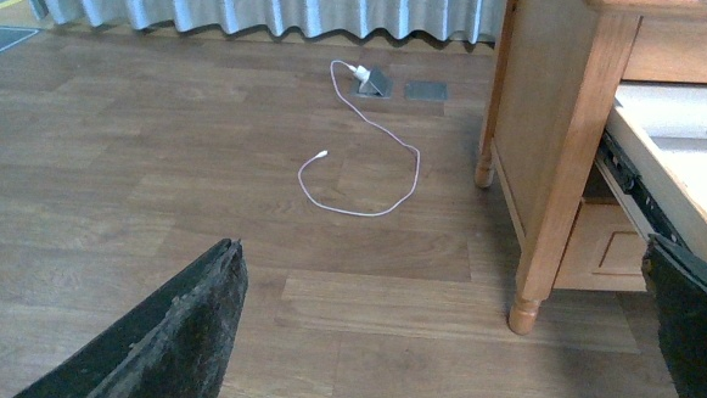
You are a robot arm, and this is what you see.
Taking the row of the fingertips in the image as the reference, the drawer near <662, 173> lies above it.
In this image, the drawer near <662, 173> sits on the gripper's right.
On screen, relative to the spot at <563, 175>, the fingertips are lower.
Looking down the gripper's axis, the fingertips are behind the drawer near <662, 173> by 26.9 centimetres.
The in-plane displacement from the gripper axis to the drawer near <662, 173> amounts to 22.2 centimetres to the right and 14.3 centimetres down.
